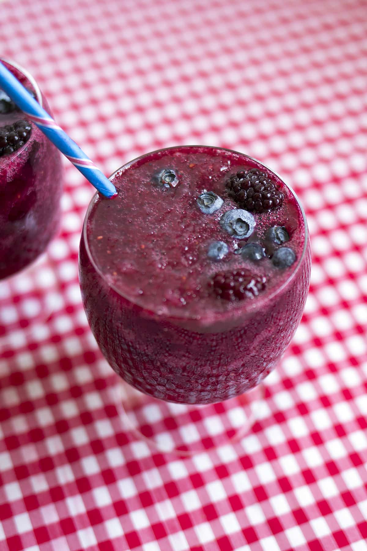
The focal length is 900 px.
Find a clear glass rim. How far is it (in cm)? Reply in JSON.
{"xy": [222, 315], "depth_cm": 31.4}
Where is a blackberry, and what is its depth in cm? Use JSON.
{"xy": [236, 285], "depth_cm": 31.5}
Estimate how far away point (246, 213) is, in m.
0.34
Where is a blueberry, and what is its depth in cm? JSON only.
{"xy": [238, 223], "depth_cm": 33.6}
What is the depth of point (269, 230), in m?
0.34
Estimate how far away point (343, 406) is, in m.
0.40
